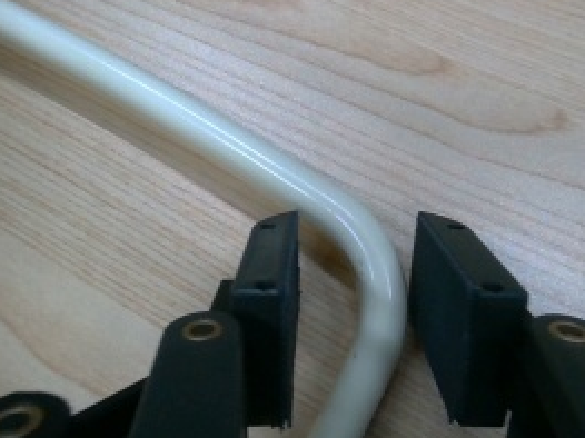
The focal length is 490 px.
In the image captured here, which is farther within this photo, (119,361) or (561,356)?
(119,361)

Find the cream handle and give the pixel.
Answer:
(172, 110)

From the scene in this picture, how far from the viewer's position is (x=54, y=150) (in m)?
0.127

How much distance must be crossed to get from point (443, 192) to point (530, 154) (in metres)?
0.025

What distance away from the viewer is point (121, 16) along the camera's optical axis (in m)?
0.139

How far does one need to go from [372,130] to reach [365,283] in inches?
1.86

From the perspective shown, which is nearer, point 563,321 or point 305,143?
point 563,321

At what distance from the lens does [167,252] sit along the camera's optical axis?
11.6cm

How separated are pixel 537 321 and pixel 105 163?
0.342 feet

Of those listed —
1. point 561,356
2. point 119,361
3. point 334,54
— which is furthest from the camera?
point 334,54

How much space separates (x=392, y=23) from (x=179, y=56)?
0.059 m

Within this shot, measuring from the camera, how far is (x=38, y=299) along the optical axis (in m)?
0.114

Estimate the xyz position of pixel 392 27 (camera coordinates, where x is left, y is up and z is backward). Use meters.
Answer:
(-0.028, 0.052, -0.133)

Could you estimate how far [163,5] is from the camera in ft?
0.457

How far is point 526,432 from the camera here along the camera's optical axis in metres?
0.067

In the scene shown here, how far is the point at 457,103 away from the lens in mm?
125

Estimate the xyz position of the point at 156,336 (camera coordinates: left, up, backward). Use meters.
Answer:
(0.031, -0.027, -0.110)

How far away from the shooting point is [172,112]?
0.120 meters
